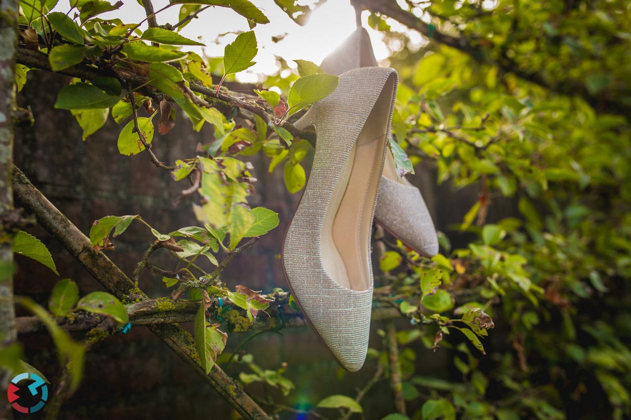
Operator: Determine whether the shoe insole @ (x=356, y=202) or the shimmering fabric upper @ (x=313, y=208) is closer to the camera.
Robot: shimmering fabric upper
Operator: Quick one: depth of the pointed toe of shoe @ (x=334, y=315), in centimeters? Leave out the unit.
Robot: 25.5
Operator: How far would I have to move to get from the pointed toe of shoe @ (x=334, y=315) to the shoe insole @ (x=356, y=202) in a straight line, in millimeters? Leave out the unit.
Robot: 122
